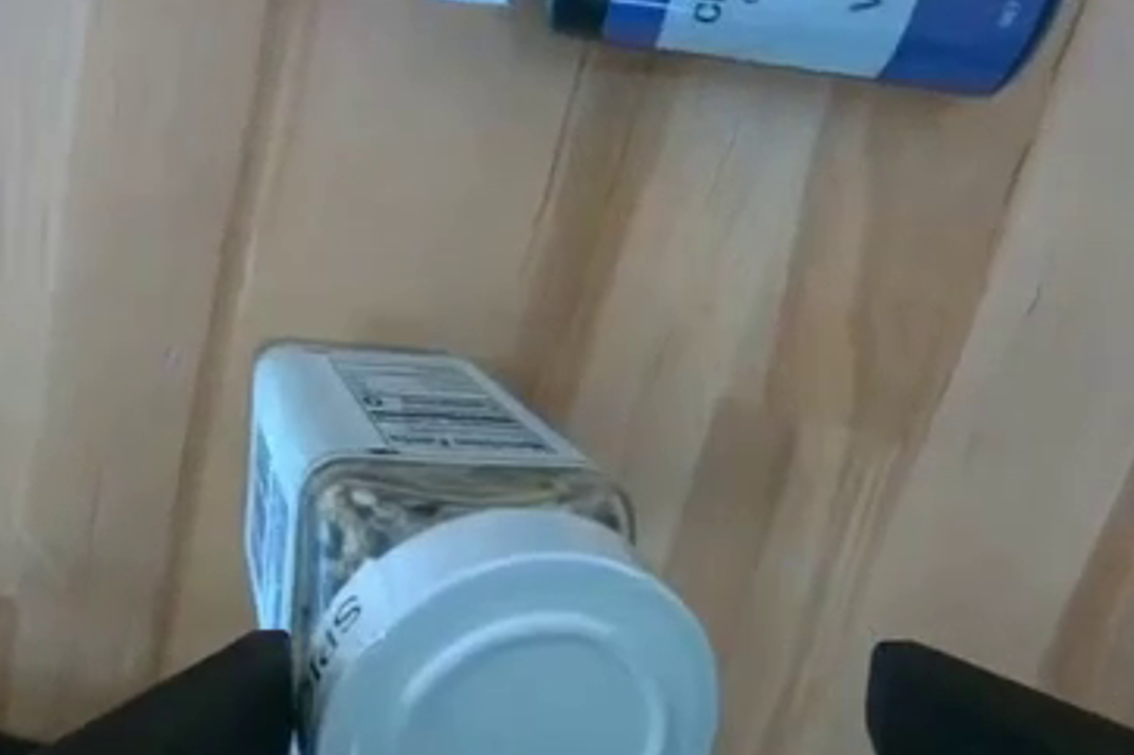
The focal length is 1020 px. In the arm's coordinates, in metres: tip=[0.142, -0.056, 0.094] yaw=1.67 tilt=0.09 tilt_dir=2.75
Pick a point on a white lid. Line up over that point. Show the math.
White lid: at (502, 725)
Where the gripper would land: (588, 679)
Gap right in the picture ≈ -0.010 m
Gap up in the picture ≈ 0.002 m
Picture right, in the arm's axes = (cos(yaw), sin(yaw)) = (cos(1.67), sin(1.67)) = (-0.099, 0.995)
Picture up, in the arm's axes = (-sin(yaw), cos(yaw)) = (-0.995, -0.099)
Move = gap right * picture right + gap up * picture up = -0.010 * (-0.099, 0.995) + 0.002 * (-0.995, -0.099) = (-0.001, -0.010) m
Goal = tip + move = (0.142, -0.056) + (-0.001, -0.010) = (0.141, -0.066) m
Length of the move = sqrt((-0.001)^2 + (-0.010)^2) = 0.010 m
Already lined up (within 0.02 m)? 0.010 < 0.02, so yes
